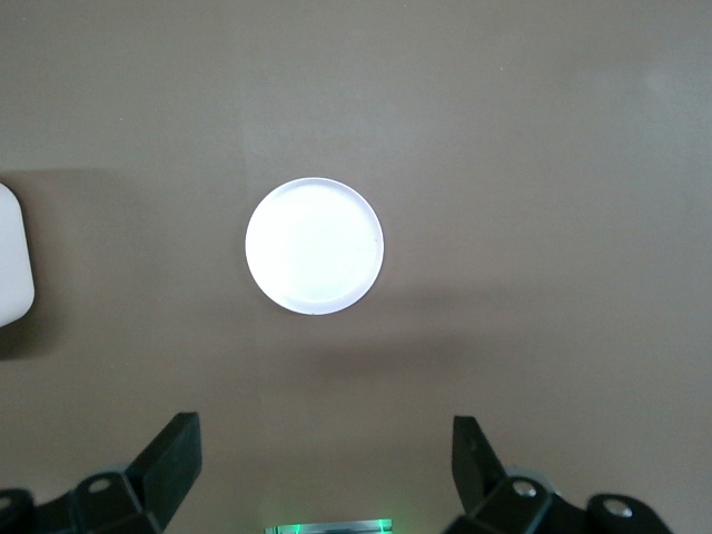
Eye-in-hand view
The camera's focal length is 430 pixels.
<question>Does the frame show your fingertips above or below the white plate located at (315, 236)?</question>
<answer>Below.</answer>
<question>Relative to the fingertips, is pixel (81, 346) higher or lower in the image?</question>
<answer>Higher.</answer>
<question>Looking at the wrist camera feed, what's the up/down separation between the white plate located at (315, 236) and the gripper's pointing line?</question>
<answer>Up 0.054 metres.</answer>
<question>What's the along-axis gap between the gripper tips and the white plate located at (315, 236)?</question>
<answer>0.438 metres.</answer>
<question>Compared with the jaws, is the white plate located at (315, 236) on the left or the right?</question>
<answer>Left.</answer>
